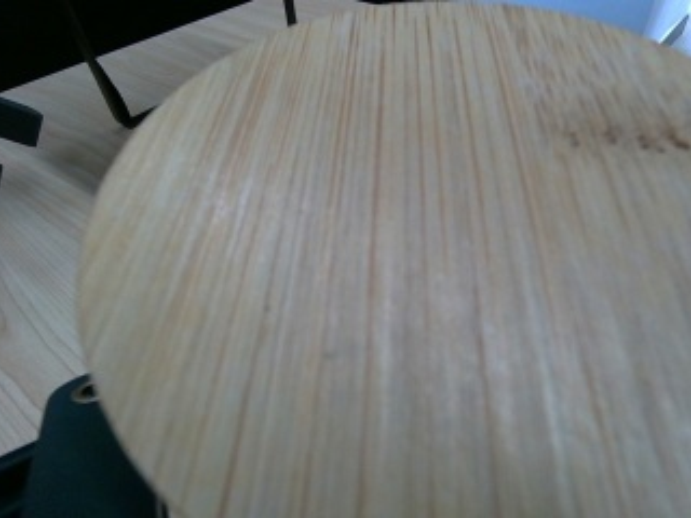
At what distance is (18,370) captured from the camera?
238 millimetres

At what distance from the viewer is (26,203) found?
34.2cm

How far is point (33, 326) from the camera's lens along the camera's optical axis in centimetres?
25.7

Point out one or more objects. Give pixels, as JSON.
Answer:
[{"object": "lid", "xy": [471, 268]}]

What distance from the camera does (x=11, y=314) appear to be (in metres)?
0.27

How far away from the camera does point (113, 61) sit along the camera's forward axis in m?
0.53

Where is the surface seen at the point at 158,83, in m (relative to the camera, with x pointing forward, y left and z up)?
(0.480, 0.182, 0.174)

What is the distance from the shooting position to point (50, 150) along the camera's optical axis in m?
0.40

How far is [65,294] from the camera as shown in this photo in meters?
0.27

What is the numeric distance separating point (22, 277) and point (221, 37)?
394mm

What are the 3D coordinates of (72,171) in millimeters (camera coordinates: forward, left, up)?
(368, 201, 65)

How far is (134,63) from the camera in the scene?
1.718ft

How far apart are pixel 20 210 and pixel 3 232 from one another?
0.02 m

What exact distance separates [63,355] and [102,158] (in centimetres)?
19.1

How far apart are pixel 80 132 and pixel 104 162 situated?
0.07m
